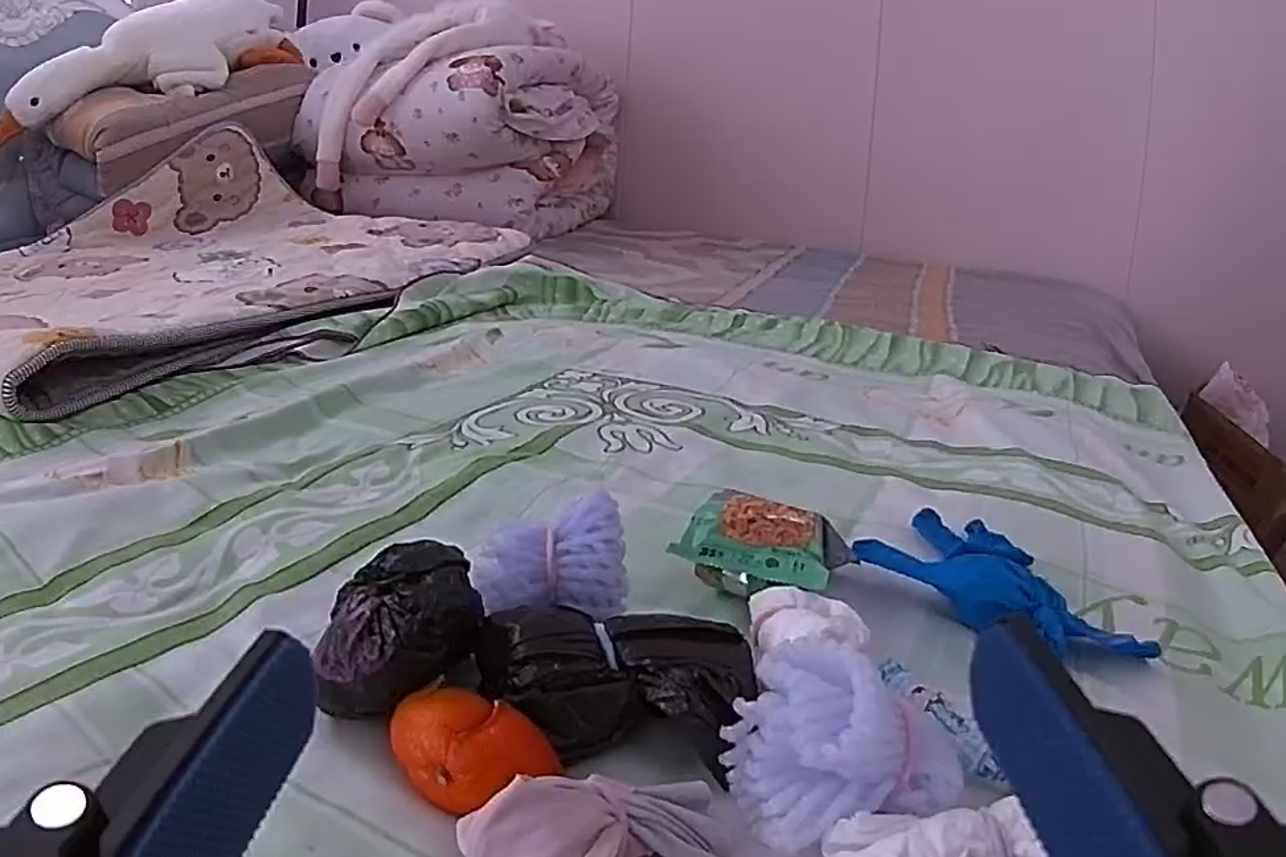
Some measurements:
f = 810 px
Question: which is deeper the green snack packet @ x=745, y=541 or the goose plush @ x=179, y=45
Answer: The goose plush.

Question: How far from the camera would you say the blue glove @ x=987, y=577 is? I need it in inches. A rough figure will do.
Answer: 14 in.

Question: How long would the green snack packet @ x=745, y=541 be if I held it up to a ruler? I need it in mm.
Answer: 75 mm.

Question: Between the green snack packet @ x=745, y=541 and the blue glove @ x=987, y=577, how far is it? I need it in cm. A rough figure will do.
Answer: 12 cm.

